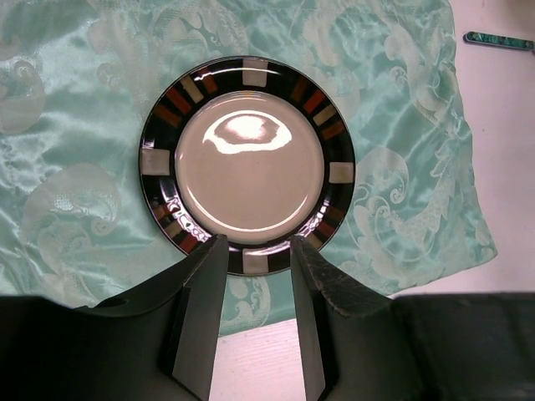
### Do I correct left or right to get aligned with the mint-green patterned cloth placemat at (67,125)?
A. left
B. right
A. left

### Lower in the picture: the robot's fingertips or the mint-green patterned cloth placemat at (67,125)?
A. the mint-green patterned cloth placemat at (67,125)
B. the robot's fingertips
B. the robot's fingertips

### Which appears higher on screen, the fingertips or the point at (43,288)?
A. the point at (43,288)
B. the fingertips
B. the fingertips

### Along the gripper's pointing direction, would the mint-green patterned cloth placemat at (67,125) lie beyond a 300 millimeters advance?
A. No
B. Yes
A. No

